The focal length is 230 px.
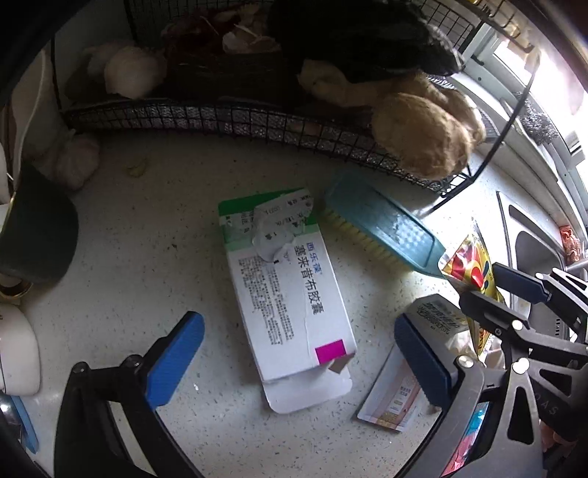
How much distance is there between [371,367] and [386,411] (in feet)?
0.137

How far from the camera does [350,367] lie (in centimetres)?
13.0

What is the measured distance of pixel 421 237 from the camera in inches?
5.44

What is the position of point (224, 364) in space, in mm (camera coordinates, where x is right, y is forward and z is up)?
(-45, 120, -73)

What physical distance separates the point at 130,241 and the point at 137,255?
14 millimetres

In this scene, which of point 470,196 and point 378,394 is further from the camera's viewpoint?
point 470,196

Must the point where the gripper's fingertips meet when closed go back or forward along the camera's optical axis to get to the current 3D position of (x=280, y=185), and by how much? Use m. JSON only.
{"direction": "forward", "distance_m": 0.027}

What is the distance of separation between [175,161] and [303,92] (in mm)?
109

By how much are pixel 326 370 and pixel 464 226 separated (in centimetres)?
18.9

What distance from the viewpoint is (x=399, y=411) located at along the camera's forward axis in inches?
4.85

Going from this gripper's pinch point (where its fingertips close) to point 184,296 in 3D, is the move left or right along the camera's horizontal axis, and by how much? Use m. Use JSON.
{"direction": "left", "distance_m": 0.071}

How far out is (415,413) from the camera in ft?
0.407

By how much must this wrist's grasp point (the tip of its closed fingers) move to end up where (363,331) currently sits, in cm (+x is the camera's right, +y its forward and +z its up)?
(4.4, 0.8, -2.2)

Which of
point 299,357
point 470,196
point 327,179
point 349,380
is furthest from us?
point 470,196

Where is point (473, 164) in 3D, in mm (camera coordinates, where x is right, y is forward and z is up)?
(233, 217, 109)

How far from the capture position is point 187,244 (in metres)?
0.136

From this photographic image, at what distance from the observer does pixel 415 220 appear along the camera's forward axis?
141 millimetres

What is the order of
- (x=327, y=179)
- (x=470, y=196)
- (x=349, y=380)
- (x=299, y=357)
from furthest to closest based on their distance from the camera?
(x=470, y=196) > (x=327, y=179) > (x=349, y=380) > (x=299, y=357)

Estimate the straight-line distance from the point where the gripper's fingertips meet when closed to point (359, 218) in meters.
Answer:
0.064

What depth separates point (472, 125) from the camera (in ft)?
0.298

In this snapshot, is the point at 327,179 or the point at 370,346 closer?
the point at 370,346

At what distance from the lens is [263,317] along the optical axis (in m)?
0.110

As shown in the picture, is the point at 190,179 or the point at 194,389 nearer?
the point at 194,389

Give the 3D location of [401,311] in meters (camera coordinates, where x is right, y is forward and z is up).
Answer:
(0.075, 0.147, -0.048)

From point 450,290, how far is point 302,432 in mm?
162

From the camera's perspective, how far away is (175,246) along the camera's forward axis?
0.134m

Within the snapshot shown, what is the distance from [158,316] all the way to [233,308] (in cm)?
5.1
